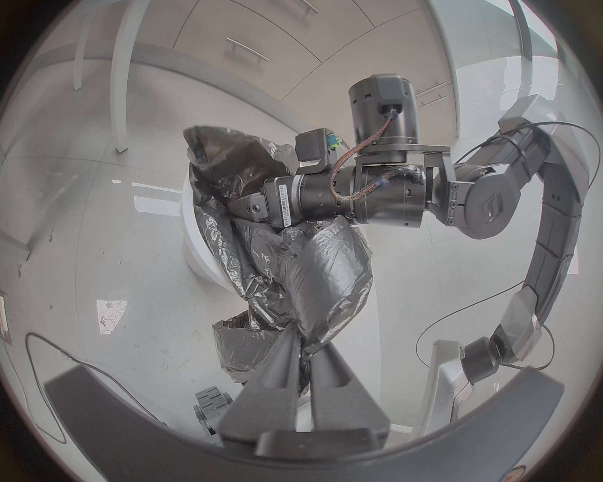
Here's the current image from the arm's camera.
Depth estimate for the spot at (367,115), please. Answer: 4.1 inches.
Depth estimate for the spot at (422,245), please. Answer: 31.6 inches.
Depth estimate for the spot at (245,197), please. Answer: 6.2 inches.
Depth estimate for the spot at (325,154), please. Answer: 5.7 inches.
